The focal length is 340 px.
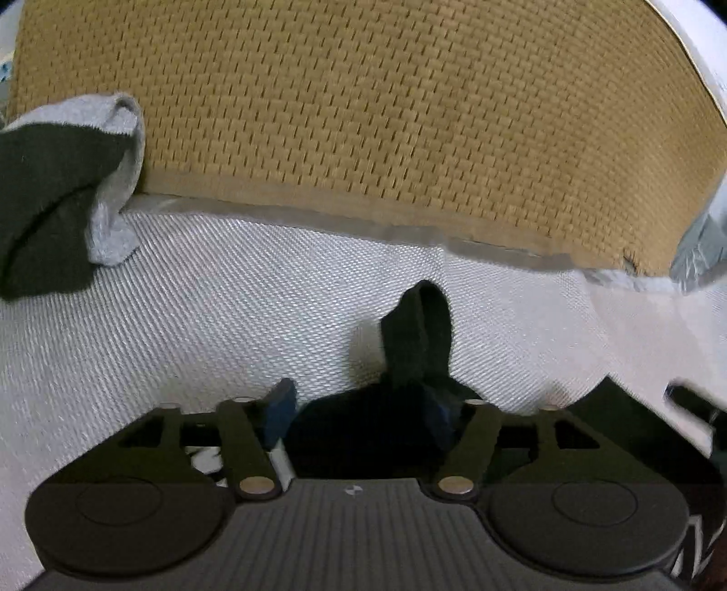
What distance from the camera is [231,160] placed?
0.27 meters

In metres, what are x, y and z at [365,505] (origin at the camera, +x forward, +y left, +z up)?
(0.056, -0.001, -0.038)

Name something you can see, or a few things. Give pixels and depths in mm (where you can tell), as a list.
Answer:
- white textured sheet (205, 296): 212 mm
- woven tan mat (386, 114)
- dark garment (411, 346)

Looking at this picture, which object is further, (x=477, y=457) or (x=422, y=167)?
(x=422, y=167)

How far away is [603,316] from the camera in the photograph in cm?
28.1

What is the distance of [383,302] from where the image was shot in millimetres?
240

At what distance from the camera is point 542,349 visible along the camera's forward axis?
238 mm

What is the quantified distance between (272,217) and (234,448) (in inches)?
9.26

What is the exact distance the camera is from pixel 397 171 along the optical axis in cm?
28.1

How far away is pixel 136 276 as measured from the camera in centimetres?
21.0

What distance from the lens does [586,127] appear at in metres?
0.26

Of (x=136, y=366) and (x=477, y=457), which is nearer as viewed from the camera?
(x=477, y=457)

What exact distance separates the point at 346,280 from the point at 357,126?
13.3 centimetres

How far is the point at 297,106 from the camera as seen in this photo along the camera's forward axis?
0.24 meters

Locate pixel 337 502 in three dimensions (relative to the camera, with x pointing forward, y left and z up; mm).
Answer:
(57, 4, -38)

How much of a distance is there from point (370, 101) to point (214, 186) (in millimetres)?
154

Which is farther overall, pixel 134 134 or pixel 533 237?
pixel 533 237

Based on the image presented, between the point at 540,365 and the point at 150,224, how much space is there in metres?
0.34
